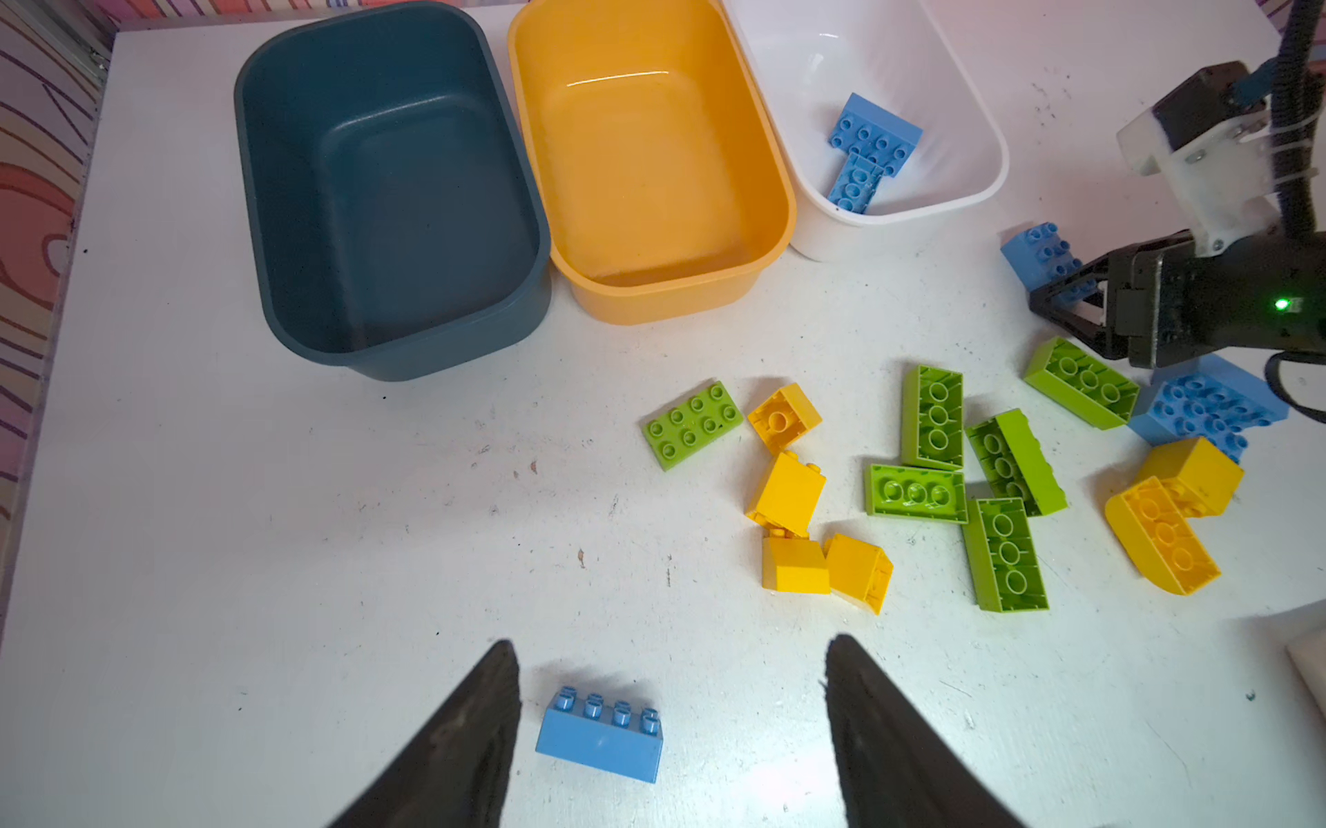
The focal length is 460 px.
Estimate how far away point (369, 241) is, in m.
0.34
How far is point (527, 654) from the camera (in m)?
0.28
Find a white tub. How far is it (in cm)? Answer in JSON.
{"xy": [826, 50], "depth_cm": 42.8}
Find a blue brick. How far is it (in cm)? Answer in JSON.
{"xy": [610, 740], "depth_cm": 24.1}
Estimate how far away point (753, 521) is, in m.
0.31
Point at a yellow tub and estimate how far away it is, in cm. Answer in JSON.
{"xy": [656, 162], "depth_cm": 38.0}
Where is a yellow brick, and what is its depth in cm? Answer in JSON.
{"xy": [794, 484], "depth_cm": 28.4}
